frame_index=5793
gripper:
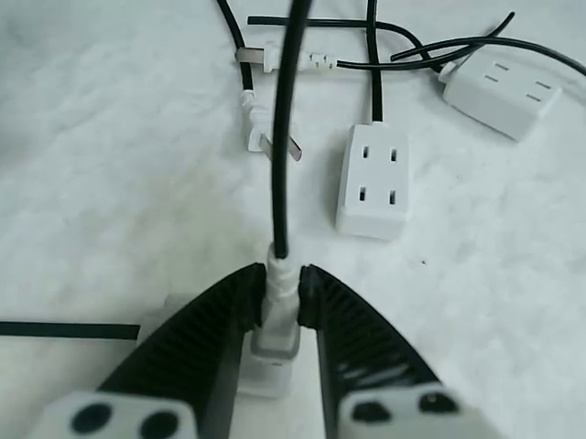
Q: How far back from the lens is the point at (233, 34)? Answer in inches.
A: 9.7 inches
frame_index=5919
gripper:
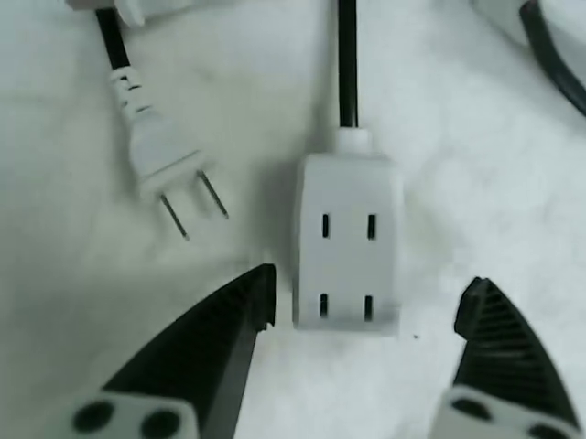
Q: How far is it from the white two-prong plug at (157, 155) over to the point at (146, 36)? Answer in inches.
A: 1.5 inches
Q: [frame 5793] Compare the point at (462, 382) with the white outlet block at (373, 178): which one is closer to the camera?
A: the point at (462, 382)
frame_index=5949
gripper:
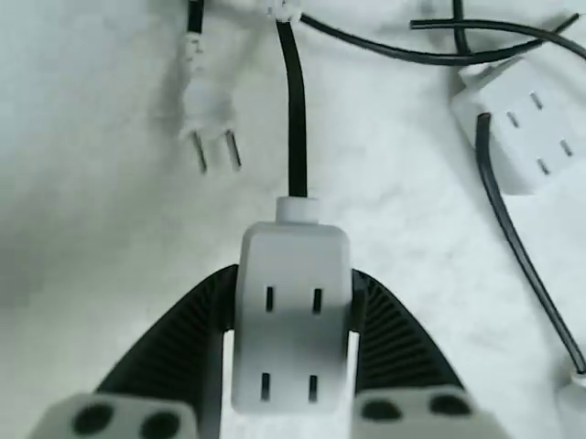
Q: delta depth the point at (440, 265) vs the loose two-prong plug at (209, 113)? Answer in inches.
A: 1.2 inches
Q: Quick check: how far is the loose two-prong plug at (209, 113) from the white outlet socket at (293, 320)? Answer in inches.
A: 3.3 inches
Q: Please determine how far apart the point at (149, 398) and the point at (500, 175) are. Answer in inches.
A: 6.0 inches
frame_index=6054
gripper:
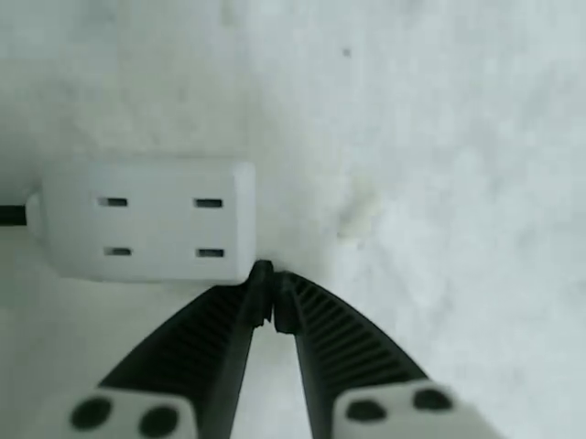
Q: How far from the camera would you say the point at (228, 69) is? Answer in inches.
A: 4.6 inches
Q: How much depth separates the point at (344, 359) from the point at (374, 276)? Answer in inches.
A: 1.4 inches
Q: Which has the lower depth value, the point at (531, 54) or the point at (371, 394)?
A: the point at (371, 394)
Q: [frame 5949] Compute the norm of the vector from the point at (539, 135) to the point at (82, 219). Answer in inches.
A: 7.2 inches
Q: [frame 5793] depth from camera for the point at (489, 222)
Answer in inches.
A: 7.4 inches
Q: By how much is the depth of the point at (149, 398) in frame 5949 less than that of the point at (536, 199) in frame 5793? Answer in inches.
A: 4.6 inches
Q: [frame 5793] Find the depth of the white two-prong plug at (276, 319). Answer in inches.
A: 4.9 inches
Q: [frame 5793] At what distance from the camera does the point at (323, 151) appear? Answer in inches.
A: 8.1 inches
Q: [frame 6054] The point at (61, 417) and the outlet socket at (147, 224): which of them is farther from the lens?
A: the outlet socket at (147, 224)
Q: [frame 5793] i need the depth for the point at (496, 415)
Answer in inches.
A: 6.0 inches
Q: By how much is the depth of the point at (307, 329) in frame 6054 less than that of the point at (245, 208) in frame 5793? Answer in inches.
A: 3.6 inches
